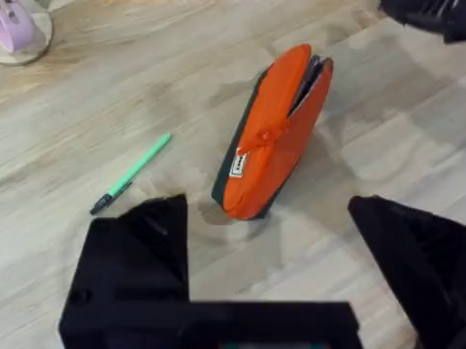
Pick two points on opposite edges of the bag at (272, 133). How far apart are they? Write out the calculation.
Real size: about 22.3 cm
Endpoints: (235, 218), (310, 47)
Size in pixels = sqrt((310 - 235)^2 + (218 - 47)^2) = 187 px
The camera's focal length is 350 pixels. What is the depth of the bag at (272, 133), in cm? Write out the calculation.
Depth = focal length * real size / size in pixels = 350 * 22.3 / 187 = 41.7 cm
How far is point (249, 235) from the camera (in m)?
0.466
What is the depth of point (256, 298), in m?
0.454
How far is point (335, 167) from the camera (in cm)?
49.2
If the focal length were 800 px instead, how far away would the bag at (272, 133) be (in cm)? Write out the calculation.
Depth = focal length * real size / size in pixels = 800 * 22.3 / 187 = 95.4 cm
